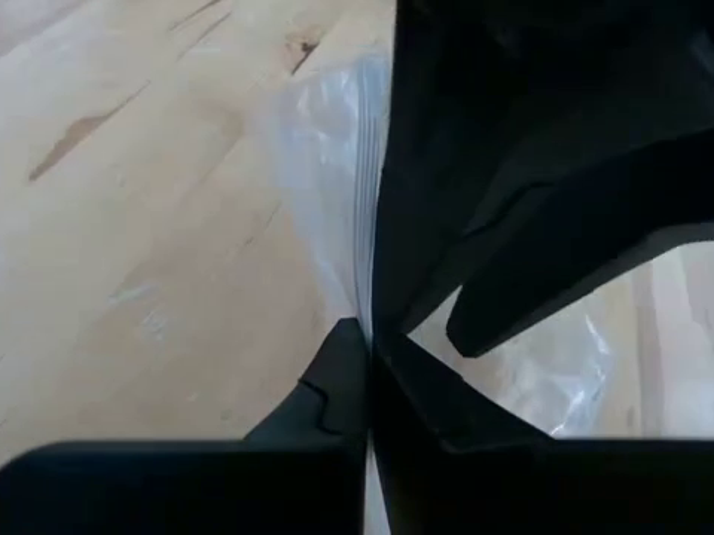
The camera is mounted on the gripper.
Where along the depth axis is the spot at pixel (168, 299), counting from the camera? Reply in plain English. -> Close to 6.1 inches.
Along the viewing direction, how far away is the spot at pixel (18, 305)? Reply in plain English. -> It's 5.2 inches away.
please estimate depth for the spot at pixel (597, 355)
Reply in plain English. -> Around 9.4 inches.
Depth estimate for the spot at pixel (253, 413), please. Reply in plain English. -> Estimated at 5.9 inches.
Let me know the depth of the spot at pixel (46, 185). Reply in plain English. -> Roughly 6.0 inches from the viewpoint.
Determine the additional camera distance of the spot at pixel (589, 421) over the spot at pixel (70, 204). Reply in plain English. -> 2.5 inches, approximately.
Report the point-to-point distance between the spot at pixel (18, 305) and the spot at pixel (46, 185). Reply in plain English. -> Around 1.8 inches.
